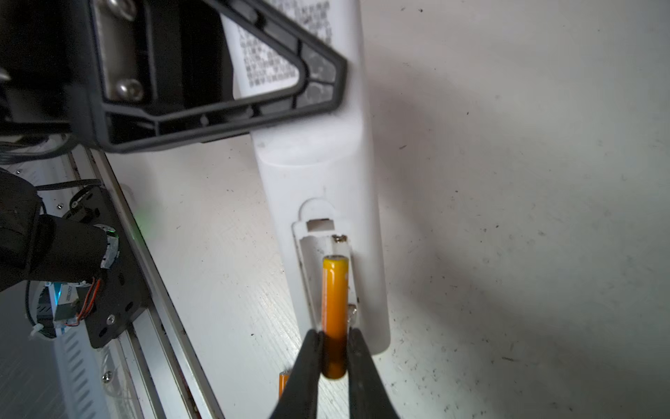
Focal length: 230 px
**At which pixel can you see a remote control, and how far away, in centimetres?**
<315, 174>, 9.2 cm

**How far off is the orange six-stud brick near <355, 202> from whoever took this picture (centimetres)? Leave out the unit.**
can't see any orange six-stud brick

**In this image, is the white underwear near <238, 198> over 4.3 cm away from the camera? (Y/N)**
not visible

